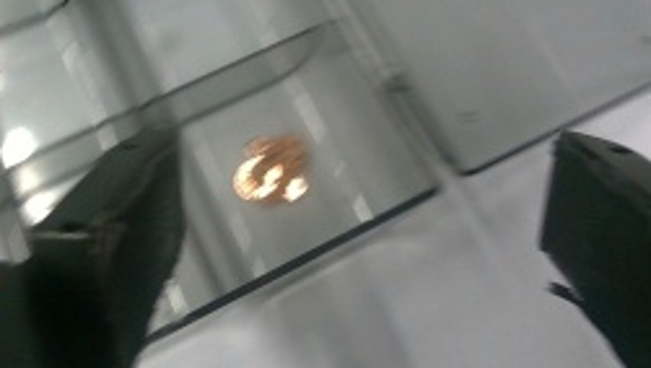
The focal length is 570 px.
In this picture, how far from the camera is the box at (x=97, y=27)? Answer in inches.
about 7.4 in
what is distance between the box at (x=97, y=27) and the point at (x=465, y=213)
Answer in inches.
about 5.5 in
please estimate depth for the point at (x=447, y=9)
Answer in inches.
about 7.9 in
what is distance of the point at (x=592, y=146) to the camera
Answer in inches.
about 3.6 in
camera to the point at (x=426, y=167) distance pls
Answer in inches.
about 7.3 in
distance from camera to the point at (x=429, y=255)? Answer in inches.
about 7.1 in
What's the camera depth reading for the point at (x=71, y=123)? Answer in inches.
about 7.1 in
